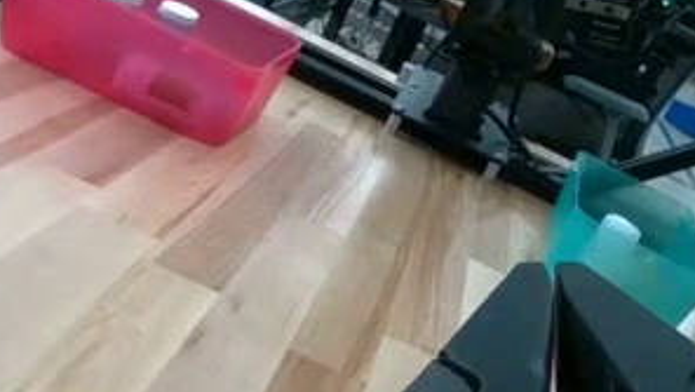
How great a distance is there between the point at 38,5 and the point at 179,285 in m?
0.250

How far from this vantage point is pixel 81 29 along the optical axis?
55.1 cm

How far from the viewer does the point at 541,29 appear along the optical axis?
630mm

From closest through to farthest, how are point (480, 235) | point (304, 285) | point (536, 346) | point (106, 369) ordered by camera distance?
point (536, 346), point (106, 369), point (304, 285), point (480, 235)

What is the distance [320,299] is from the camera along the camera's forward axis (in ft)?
1.488

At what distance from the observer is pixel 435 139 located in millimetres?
745

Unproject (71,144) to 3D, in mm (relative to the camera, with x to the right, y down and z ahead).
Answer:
(-163, -32, 499)

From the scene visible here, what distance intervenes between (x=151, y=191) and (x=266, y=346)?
140mm

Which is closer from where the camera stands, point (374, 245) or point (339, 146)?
point (374, 245)

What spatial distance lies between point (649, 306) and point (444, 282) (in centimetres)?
17.2

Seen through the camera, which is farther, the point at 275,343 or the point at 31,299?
the point at 275,343

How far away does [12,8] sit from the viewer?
55.6 centimetres

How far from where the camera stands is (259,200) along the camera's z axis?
1.731 ft

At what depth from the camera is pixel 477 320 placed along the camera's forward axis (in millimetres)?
83

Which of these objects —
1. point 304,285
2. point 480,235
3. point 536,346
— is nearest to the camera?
point 536,346

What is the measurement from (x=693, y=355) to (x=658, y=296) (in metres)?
0.535

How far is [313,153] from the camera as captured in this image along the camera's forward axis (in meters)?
0.634

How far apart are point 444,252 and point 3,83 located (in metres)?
0.315

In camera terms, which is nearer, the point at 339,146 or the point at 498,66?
the point at 339,146

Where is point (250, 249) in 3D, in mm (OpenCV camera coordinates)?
(-55, 32, 471)

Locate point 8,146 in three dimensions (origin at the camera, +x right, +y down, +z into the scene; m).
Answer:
(-0.187, -0.029, 0.469)

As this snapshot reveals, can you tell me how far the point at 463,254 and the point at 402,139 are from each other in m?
0.197

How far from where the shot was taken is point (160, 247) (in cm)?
44.0
